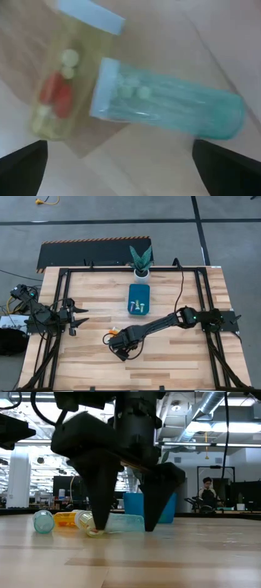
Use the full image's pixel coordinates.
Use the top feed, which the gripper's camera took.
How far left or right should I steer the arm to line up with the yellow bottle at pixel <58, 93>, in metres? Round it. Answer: left: 0.03
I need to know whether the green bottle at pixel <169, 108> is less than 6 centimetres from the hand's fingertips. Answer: yes
